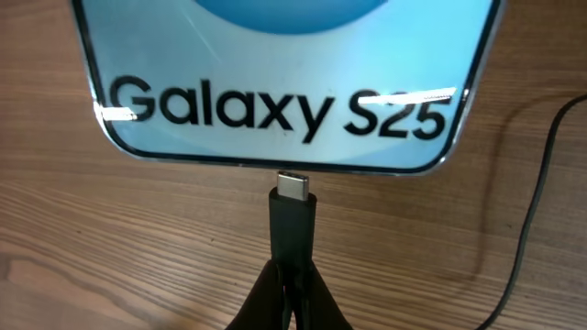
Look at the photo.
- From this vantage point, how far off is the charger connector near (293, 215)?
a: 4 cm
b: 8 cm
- b: 8 cm
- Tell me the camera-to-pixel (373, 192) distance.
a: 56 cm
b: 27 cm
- b: 27 cm
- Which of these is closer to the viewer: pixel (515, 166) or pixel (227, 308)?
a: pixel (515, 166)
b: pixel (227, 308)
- a: pixel (515, 166)
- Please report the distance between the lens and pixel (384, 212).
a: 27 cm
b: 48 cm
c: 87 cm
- a: 27 cm
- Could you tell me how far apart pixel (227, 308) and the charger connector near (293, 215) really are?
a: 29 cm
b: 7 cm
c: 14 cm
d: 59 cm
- a: 29 cm
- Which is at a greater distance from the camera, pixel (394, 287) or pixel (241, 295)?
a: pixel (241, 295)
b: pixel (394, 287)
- a: pixel (241, 295)
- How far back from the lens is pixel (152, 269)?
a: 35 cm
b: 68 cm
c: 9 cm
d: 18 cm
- a: 35 cm
